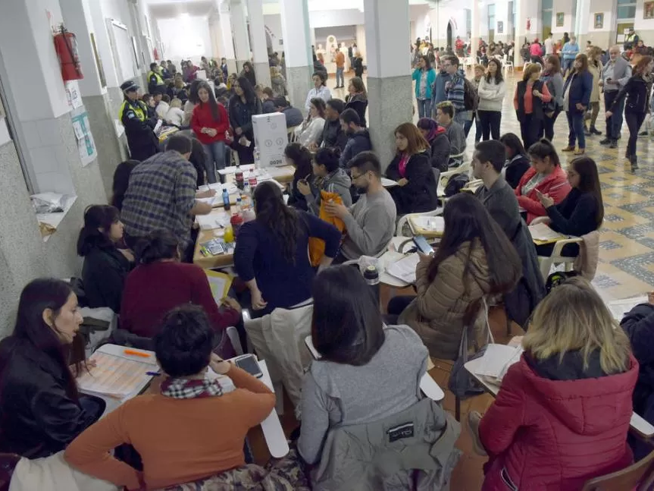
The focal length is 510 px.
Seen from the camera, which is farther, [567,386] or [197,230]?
[197,230]

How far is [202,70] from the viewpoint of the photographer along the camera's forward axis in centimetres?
1970

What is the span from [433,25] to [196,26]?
14925mm

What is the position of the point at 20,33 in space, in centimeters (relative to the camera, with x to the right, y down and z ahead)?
(-228, -157, 388)

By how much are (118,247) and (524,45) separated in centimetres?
2041

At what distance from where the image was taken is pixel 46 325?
209 cm

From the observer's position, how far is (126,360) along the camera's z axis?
2456 millimetres

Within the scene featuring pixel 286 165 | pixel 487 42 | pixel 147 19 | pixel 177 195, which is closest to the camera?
pixel 177 195

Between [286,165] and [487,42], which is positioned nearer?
[286,165]

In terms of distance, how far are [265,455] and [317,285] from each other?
1.44 meters

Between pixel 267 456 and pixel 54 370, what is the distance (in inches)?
50.2

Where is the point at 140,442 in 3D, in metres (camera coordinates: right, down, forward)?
(-0.61, 0.65, 1.71)

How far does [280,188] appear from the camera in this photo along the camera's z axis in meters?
3.13

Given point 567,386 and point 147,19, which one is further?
point 147,19

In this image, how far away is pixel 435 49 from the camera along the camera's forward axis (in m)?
22.4

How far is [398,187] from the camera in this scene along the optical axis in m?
4.88

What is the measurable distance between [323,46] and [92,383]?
28315mm

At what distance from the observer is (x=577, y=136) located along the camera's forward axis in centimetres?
825

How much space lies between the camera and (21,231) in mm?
2877

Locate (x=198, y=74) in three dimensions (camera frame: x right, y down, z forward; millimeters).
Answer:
(-4406, -5879, 17785)

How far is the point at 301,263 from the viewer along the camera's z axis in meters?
3.09

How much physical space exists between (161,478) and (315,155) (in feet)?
9.75

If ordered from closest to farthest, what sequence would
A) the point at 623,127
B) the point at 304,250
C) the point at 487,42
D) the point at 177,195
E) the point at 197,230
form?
the point at 304,250 → the point at 177,195 → the point at 197,230 → the point at 623,127 → the point at 487,42
